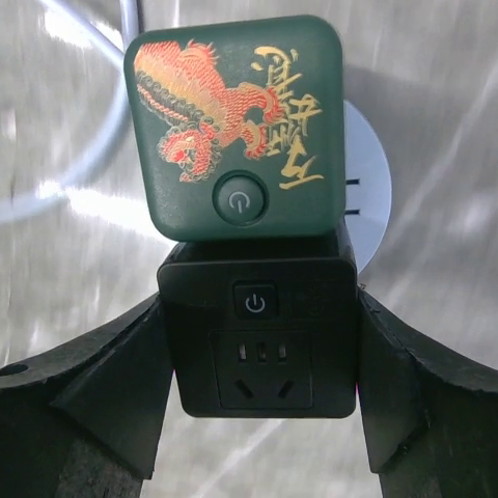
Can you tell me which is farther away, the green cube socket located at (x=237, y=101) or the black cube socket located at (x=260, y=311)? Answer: The black cube socket.
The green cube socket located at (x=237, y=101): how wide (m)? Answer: Approximately 0.05 m.
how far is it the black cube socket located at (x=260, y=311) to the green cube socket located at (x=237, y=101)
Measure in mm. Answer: Approximately 56 mm.
